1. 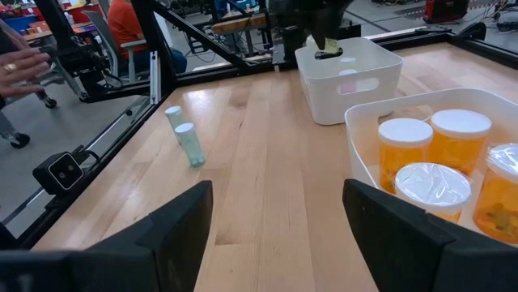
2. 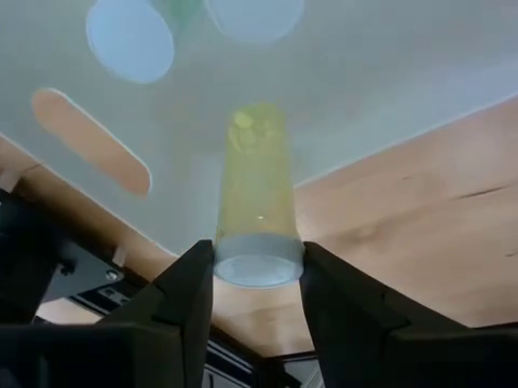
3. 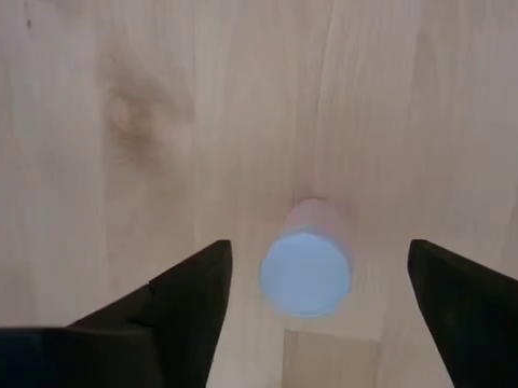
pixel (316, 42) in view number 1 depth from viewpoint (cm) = 44.6
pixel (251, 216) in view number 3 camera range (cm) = 16.6
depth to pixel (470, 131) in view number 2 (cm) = 20.0
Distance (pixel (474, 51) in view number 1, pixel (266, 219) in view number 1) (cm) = 58.3
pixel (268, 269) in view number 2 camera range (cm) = 10.0
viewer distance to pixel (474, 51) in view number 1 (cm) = 54.2
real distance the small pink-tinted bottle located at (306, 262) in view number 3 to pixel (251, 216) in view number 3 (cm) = 6.3
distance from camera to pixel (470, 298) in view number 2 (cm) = 34.7
